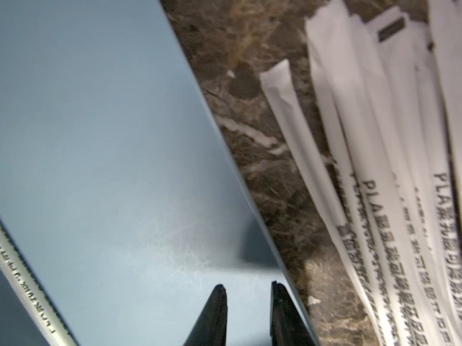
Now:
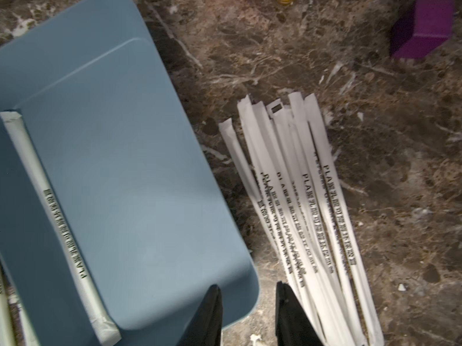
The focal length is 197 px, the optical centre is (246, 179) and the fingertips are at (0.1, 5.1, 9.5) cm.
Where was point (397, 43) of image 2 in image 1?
out of view
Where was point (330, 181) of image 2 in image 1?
out of view
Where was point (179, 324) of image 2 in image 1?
out of view
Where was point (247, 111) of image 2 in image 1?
[335, 36]
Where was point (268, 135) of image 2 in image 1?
[375, 93]
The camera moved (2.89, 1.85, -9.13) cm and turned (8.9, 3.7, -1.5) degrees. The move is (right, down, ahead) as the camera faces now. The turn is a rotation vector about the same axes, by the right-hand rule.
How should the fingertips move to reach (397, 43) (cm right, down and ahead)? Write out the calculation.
Same point in image 1: out of view, so can't triangulate
Depth by eye ≈ 17.8 cm
Right of the camera ≈ 13.7 cm
Down from the camera ≈ -11.5 cm
From the fingertips = (right, down, depth) − fingertips = (13.7, -11.5, 17.8) − (0.1, 5.1, 9.5) = (13.6, -16.6, 8.3) cm
If I closed now, would that point be between the fingertips? no
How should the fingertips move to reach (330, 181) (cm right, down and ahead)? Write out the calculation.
Same point in image 1: out of view, so can't triangulate
Depth by eye ≈ 18.7 cm
Right of the camera = (x − centre x) × depth ÷ focal length = (330 − 246) × 18.7 ÷ 197 = 8.0 cm
Down from the camera = (y − centre y) × depth ÷ focal length = (181 − 179) × 18.7 ÷ 197 = 0.2 cm
From the fingertips = (right, down, depth) − fingertips = (8.0, 0.2, 18.7) − (0.1, 5.1, 9.5) = (7.9, -4.9, 9.2) cm
If I closed now, would that point be between the fingertips? no
